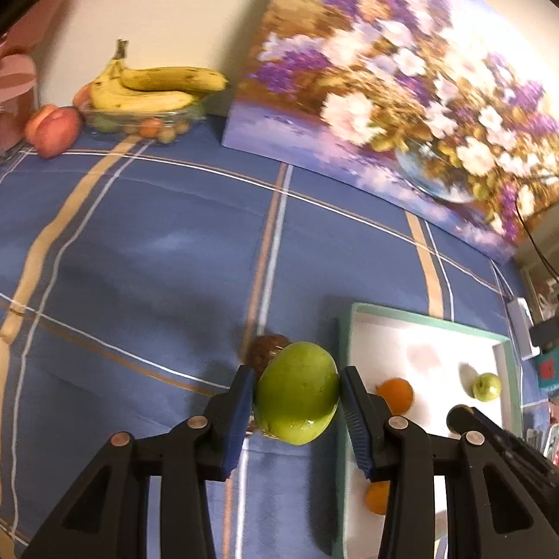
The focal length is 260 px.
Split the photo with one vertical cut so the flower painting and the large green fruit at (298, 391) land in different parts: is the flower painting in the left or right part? Right
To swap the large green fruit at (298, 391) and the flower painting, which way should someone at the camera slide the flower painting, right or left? Left
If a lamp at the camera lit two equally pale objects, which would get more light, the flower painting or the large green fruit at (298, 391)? The large green fruit
